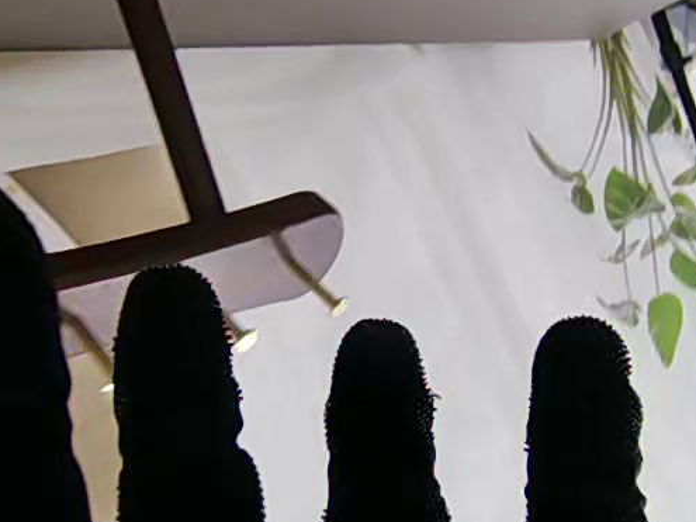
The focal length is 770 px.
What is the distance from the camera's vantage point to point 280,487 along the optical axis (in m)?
0.498

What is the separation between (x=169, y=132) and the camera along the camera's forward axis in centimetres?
27.3

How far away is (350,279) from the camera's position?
61.7 cm

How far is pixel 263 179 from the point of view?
0.587m

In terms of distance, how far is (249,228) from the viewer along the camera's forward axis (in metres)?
0.275

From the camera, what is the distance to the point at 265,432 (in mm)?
506

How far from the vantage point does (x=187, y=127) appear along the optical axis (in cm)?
27.4

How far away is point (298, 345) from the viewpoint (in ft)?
1.799
